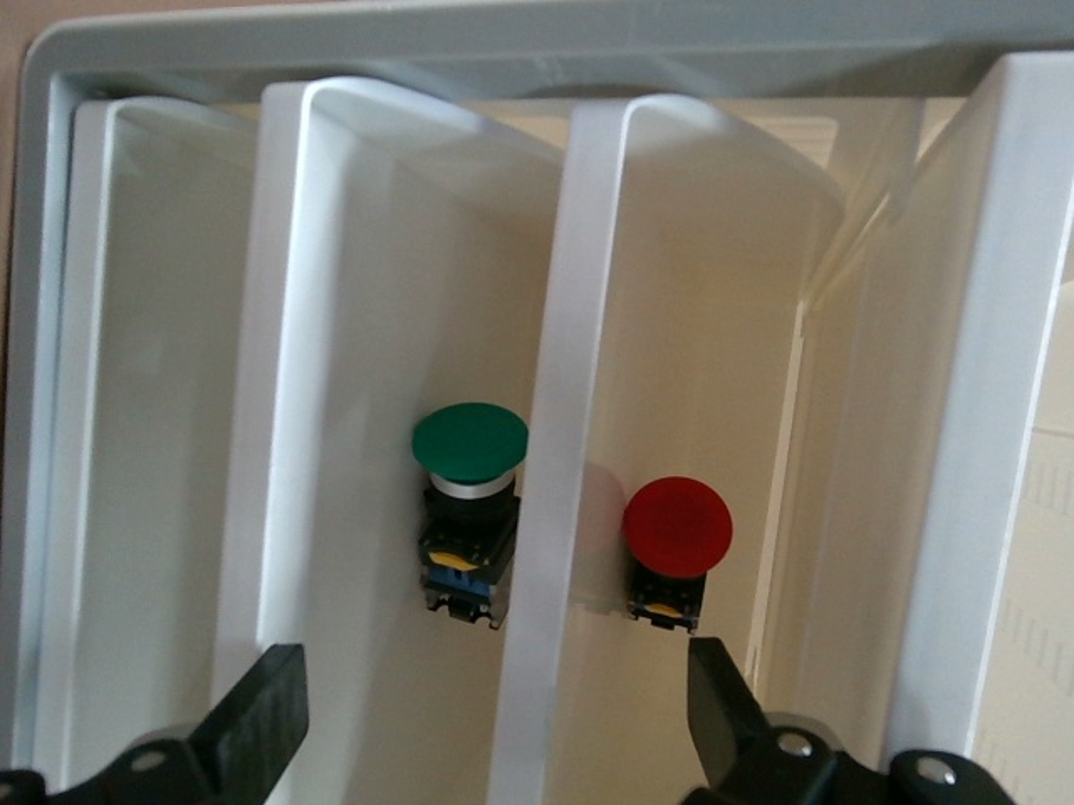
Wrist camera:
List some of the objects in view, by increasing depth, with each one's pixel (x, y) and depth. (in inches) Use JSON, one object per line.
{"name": "white plastic bin", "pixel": [161, 190], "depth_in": 6.9}
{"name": "green push button", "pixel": [469, 443], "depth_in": 8.2}
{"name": "red push button", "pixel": [677, 527], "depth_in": 9.1}

